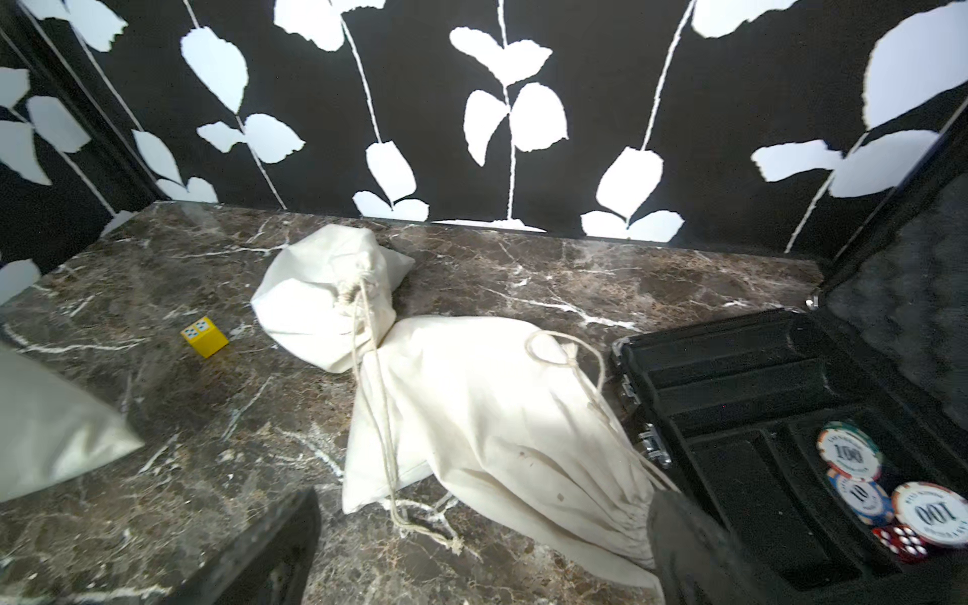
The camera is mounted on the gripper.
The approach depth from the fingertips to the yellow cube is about 273 millimetres.
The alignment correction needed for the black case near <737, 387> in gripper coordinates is 239 millimetres to the right and 112 millimetres down.
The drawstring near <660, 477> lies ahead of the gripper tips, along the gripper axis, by 66 millimetres.
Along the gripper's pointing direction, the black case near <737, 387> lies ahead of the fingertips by 192 millimetres.
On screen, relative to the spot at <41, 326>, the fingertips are lower.
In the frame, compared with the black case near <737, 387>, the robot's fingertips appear lower.
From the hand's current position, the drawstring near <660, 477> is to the right.
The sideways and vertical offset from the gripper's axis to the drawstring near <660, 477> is 98 millimetres to the right and 71 millimetres down.
